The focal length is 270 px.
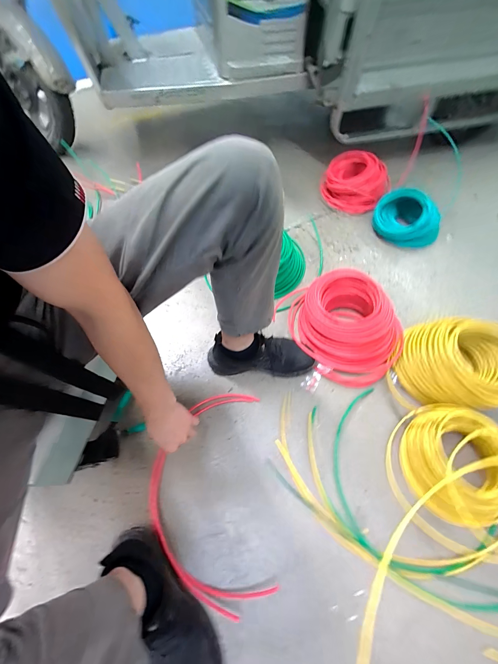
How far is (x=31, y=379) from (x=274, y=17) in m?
1.195

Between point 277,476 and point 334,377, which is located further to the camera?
point 334,377

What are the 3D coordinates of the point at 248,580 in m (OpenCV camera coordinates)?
(0.000, 0.480, 0.517)

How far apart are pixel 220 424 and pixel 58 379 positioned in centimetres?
36.6

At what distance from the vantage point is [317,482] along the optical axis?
58.9cm

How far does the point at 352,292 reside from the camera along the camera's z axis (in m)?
0.744

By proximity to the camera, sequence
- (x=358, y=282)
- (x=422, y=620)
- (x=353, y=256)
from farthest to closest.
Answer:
(x=353, y=256), (x=358, y=282), (x=422, y=620)

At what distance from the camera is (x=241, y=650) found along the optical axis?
18.70 inches

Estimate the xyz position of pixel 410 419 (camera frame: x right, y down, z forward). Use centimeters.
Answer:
(37.8, 20.6, 62.8)

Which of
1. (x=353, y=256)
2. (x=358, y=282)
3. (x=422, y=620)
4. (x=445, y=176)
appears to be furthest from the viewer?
(x=445, y=176)

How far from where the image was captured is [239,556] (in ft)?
1.755

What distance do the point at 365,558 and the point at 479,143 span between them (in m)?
1.703

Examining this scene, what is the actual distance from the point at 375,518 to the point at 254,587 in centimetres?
27.4

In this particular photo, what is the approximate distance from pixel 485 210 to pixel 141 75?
1386 mm

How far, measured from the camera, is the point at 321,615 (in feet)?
1.617

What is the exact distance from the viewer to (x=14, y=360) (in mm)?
342

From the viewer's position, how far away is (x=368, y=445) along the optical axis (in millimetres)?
622

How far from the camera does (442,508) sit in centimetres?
54.7

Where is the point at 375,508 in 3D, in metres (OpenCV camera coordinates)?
(0.260, 0.366, 0.553)

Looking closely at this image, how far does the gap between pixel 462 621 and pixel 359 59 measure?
1475mm

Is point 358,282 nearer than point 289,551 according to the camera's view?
No

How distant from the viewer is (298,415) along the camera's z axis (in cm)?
66.1

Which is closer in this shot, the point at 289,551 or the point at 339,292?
the point at 289,551
